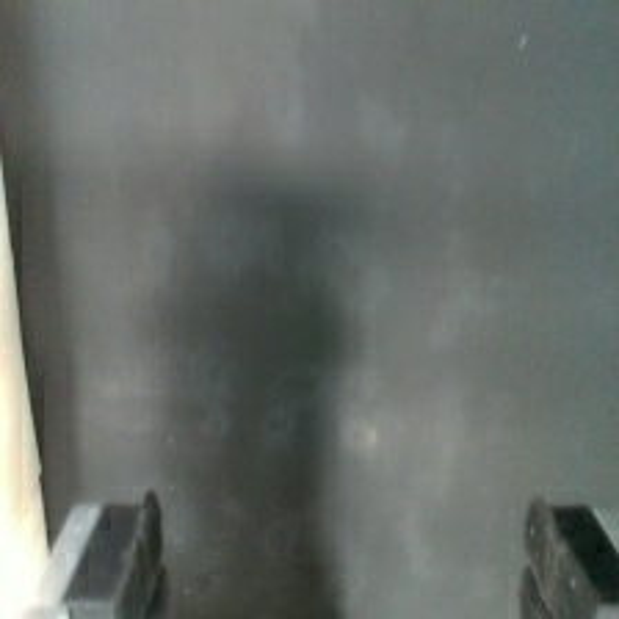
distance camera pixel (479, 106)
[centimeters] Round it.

About 14 cm

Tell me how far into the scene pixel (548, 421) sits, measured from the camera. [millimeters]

About 172 mm

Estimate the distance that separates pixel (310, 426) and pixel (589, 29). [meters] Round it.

About 0.12 m

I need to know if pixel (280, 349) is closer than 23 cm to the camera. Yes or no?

Yes

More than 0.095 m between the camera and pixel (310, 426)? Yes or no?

Yes

